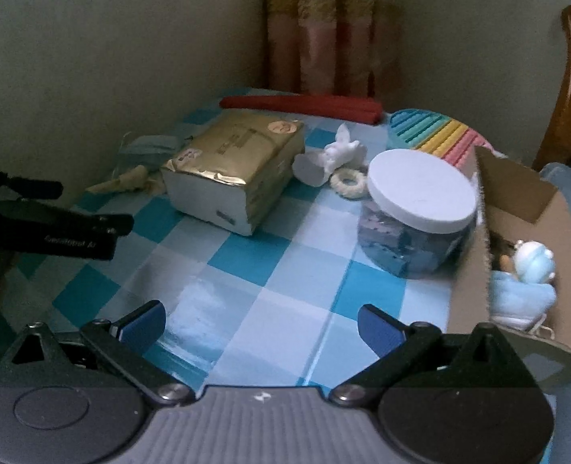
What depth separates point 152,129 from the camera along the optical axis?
409mm

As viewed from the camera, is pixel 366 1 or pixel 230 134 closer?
pixel 230 134

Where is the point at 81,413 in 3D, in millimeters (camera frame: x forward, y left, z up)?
(40, 39, -36)

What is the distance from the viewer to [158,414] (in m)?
0.047

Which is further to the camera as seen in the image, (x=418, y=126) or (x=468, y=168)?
(x=418, y=126)

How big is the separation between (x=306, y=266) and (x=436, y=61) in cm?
104.8

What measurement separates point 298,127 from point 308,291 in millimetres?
173

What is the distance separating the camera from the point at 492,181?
11.18 inches

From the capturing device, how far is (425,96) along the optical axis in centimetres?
97.7

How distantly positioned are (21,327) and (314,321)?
26.6cm

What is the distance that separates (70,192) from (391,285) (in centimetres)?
37.6

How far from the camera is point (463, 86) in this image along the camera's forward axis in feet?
2.863

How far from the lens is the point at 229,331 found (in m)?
0.206

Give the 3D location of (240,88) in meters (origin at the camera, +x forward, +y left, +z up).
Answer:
(0.554, 0.088, 0.291)

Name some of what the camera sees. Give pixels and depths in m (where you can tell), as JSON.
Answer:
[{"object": "cardboard box", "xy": [514, 209], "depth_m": 0.290}, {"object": "white-lidded jar", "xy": [418, 217], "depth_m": 0.198}, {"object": "blue plush toy", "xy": [526, 277]}]

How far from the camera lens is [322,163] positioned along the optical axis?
324mm

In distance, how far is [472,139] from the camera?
42.1cm

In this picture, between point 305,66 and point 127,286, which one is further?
point 305,66
